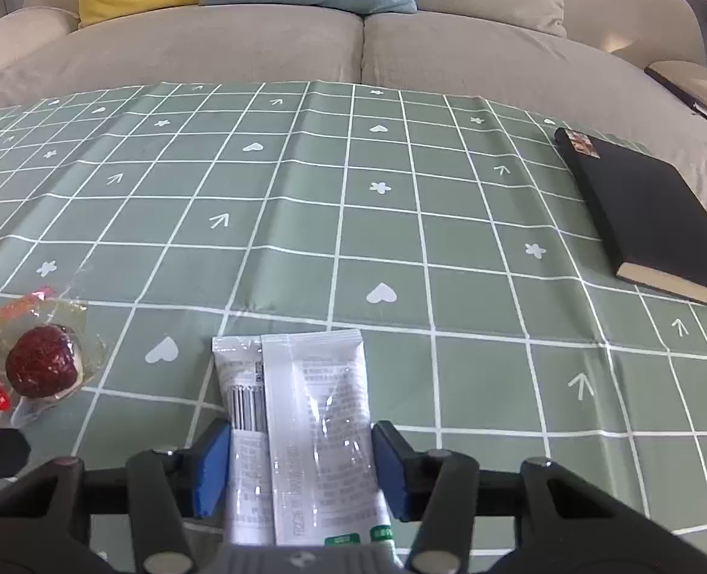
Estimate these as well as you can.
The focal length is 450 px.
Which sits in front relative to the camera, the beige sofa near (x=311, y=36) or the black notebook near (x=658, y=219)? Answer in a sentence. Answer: In this photo, of the beige sofa near (x=311, y=36) and the black notebook near (x=658, y=219), the one closer to the camera is the black notebook.
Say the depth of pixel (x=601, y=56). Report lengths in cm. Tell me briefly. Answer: The camera sees pixel (x=601, y=56) at a depth of 74.0 cm.
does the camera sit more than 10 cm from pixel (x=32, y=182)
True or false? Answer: True.
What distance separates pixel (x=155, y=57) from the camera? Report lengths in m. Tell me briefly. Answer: The camera sees pixel (x=155, y=57) at a depth of 0.522 m.
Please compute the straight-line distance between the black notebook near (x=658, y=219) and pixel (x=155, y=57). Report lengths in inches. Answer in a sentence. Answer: Pixel (x=155, y=57) lies at a distance from the black notebook near (x=658, y=219) of about 23.8 in.
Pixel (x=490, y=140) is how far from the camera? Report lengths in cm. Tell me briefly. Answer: The z-distance from the camera to pixel (x=490, y=140) is 37.2 cm.
